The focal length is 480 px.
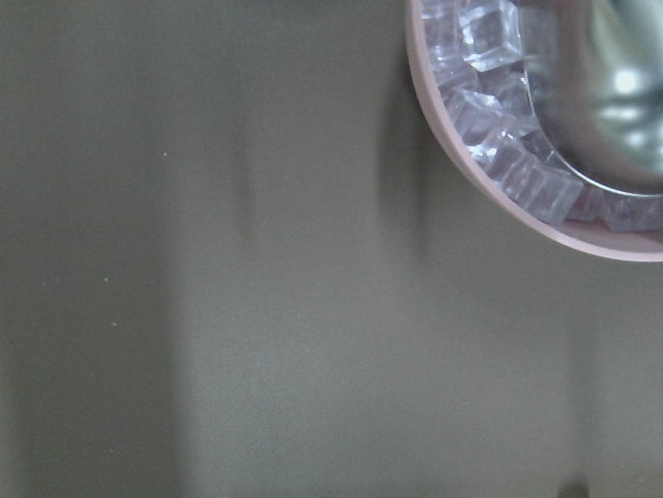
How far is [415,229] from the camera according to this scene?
27.5 centimetres

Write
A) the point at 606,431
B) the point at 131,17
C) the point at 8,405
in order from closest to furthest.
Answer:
the point at 131,17
the point at 8,405
the point at 606,431

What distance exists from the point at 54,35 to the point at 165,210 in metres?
0.102

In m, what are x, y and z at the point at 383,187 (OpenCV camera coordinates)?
(0.029, -0.034, 0.270)

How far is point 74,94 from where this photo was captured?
0.246m

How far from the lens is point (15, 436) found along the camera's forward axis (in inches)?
10.51

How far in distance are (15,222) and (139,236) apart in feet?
0.209

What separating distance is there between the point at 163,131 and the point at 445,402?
0.741ft

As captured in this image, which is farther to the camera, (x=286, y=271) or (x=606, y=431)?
(x=606, y=431)

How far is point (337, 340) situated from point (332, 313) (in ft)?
0.054

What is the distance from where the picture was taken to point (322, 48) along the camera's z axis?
0.840ft

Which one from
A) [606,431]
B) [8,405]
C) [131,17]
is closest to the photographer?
[131,17]

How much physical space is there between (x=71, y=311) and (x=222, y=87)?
14.6 cm

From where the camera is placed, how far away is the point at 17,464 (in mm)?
269

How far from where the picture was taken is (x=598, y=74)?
0.190m

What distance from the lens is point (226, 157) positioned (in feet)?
0.848

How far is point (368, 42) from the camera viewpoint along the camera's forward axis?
0.846ft

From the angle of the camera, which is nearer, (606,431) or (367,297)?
(367,297)

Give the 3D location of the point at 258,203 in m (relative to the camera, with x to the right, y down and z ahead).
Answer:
(-0.041, -0.024, 0.264)

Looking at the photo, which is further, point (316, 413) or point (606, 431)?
point (606, 431)

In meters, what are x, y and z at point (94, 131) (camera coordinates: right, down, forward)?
(-0.124, -0.061, 0.250)

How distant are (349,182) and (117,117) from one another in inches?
4.99

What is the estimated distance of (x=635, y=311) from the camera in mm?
298
